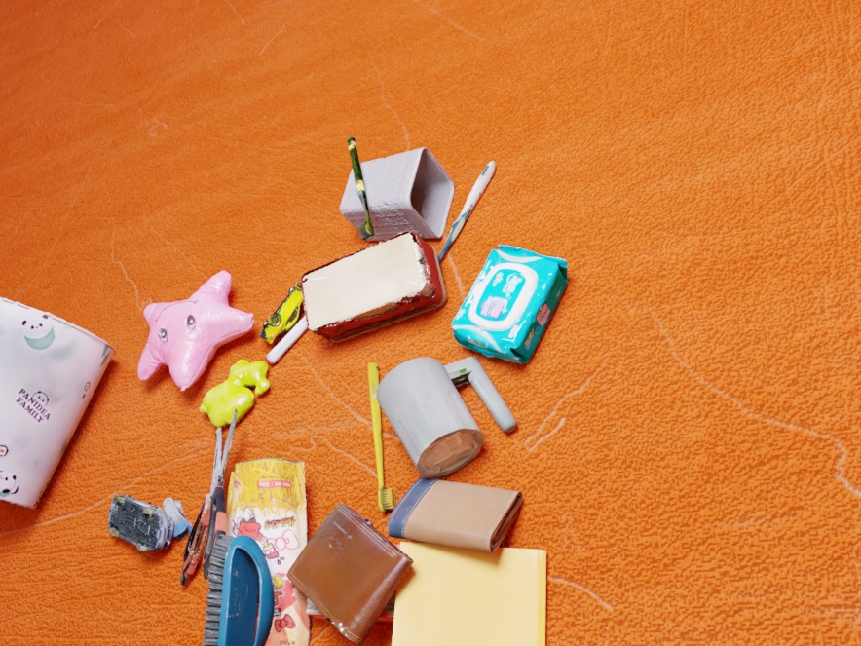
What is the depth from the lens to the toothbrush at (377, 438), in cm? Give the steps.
Edge pixels: (371, 362), (388, 513)
Real size across the line of sight ≈ 17.5 cm
Size in pixels = sqrt((388 - 371)^2 + (513 - 362)^2) = 152 px
Focal length ≈ 890 px
Depth = focal length * real size / size in pixels = 890 * 17.5 / 152 = 102.5 cm
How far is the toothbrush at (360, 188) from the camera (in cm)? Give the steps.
Edge pixels: (349, 137), (368, 239)
Real size across the line of sight ≈ 13.1 cm
Size in pixels = sqrt((368 - 349)^2 + (239 - 137)^2) = 104 px
Depth = focal length * real size / size in pixels = 890 * 13.1 / 104 = 112.1 cm
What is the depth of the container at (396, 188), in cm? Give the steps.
Edge pixels: (343, 194), (453, 194)
Real size across the line of sight ≈ 14.3 cm
Size in pixels = 453 - 343 = 110 px
Depth = focal length * real size / size in pixels = 890 * 14.3 / 110 = 115.7 cm
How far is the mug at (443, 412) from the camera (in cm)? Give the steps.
Edge pixels: (406, 360), (469, 463)
Real size across the line of sight ≈ 13.0 cm
Size in pixels = sqrt((469 - 406)^2 + (463 - 360)^2) = 121 px
Depth = focal length * real size / size in pixels = 890 * 13.0 / 121 = 95.6 cm
